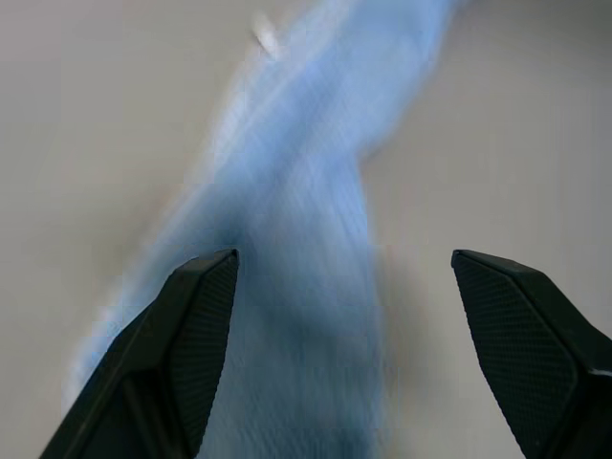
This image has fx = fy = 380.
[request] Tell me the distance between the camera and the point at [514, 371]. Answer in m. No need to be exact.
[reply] ~0.07m.
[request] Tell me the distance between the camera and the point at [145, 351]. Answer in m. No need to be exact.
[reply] ~0.06m.
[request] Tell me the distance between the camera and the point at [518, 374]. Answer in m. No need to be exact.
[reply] ~0.07m.
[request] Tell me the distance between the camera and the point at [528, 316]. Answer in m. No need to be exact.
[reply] ~0.07m.
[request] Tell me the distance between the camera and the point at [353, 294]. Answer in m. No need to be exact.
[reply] ~0.14m.
